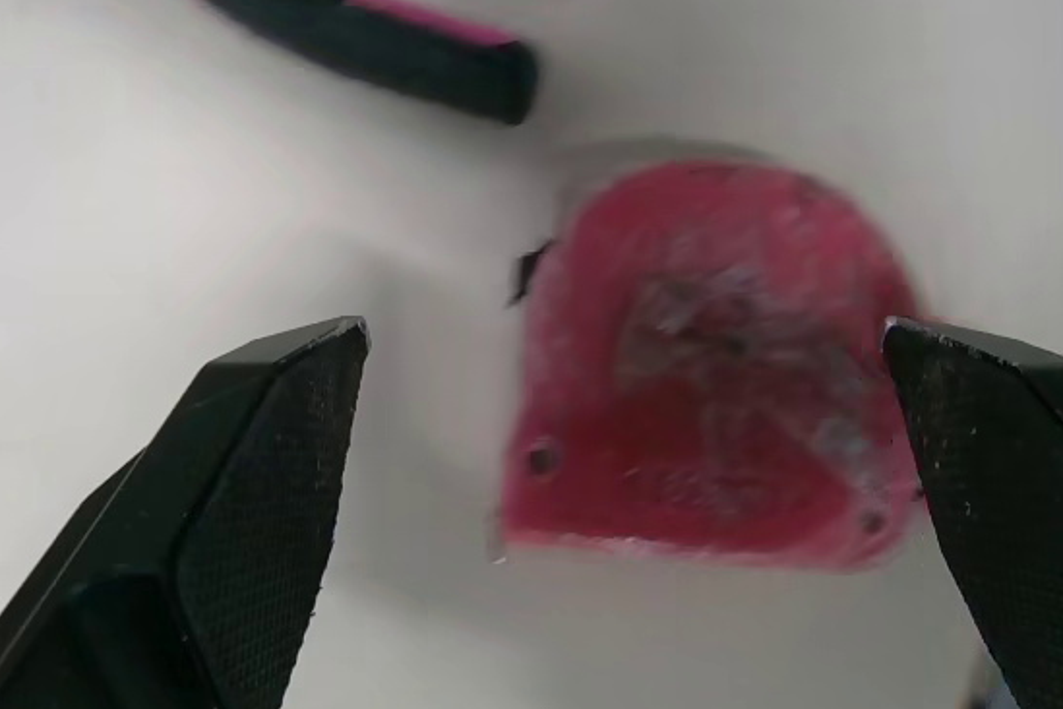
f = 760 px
Q1. At what distance from the camera does the pink tape measure appear? Roughly is fine.
A1. Around 10 cm.

Q2. gripper aperture needed for the pink tape measure? Roughly is fine.
A2. Around 5 cm.

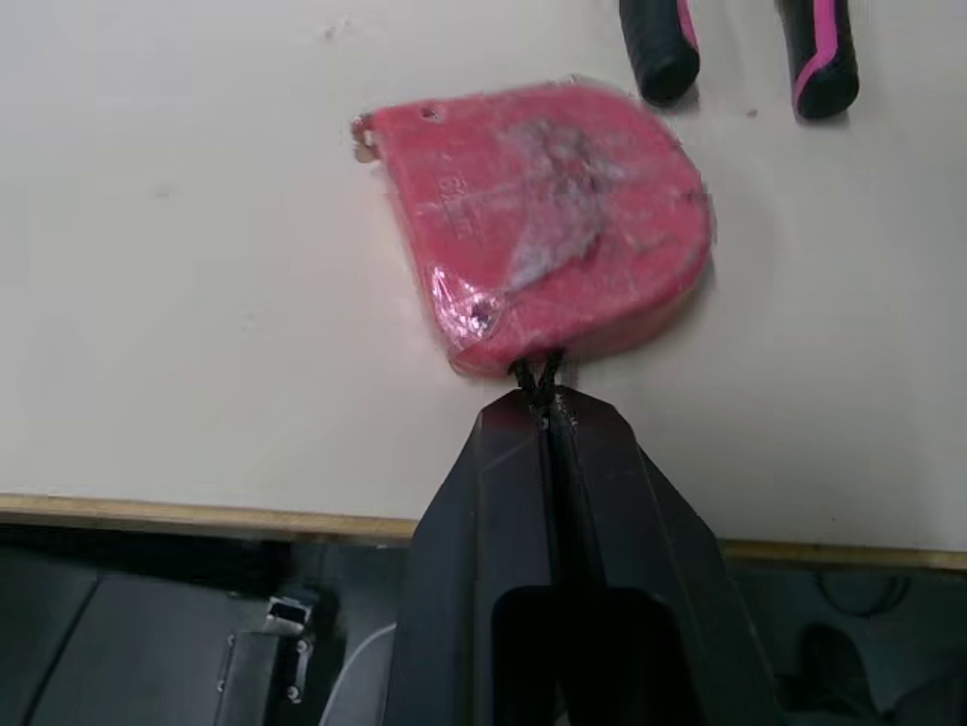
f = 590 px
Q3. At what distance from the camera does the pink tape measure appear? Roughly is fine.
A3. Around 10 cm.

